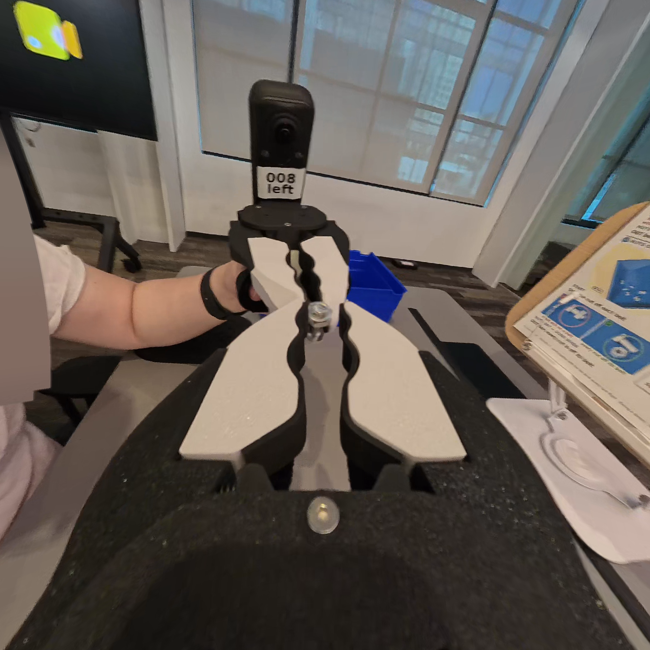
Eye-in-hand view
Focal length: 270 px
whats closer to the camera the point at (174, 175) or the instruction board near (580, 316) Answer: The instruction board near (580, 316).
How far is the white stand near (569, 475) from me, looking through this camera, in cm? Answer: 37.8 cm.
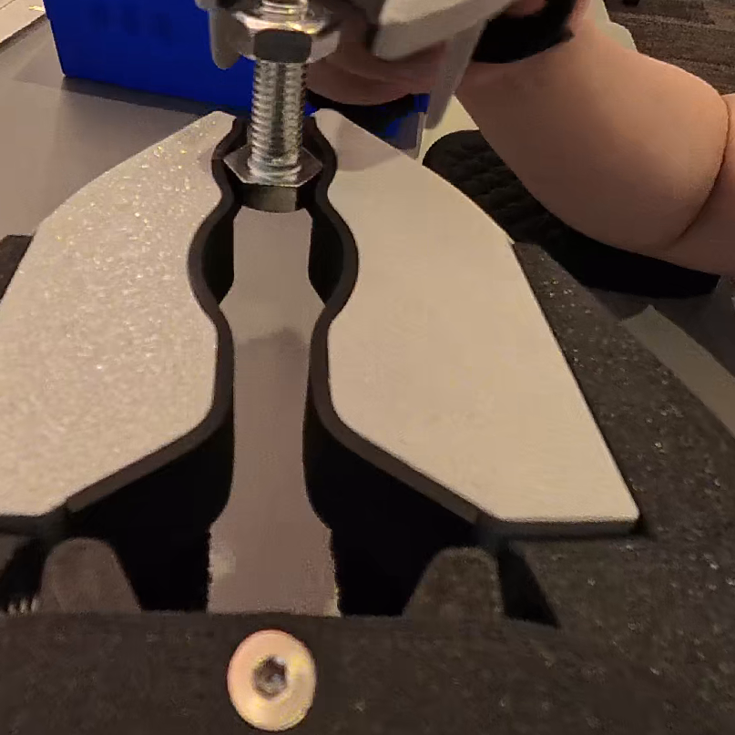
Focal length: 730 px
whats closer to the camera the point at (566, 123) or the silver bolt near (275, 106) Answer: The silver bolt near (275, 106).
How far is the silver nut near (277, 27) from me, looking through this camera, in cm? Answer: 8.9 cm.
